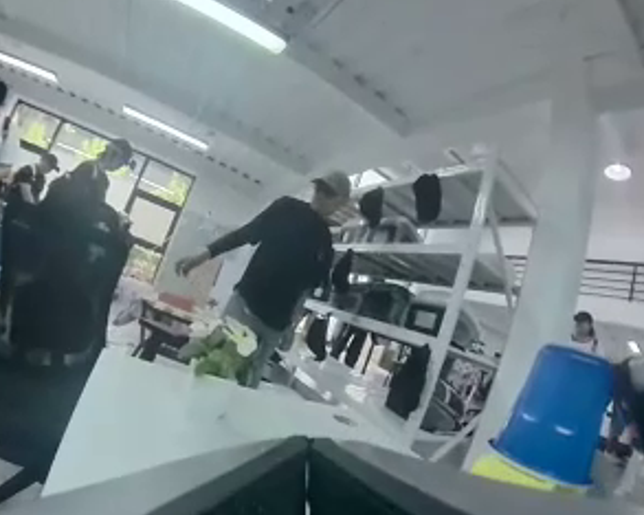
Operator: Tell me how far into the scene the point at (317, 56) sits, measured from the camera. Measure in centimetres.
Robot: 249.9 centimetres
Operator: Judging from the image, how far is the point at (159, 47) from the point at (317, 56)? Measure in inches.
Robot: 66.7 inches
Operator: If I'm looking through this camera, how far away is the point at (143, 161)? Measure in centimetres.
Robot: 465.5 centimetres
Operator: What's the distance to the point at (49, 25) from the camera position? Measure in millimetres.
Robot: 2604 millimetres
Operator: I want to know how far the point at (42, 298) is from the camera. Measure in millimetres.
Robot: 941 millimetres
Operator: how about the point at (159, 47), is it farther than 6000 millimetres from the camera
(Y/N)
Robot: N
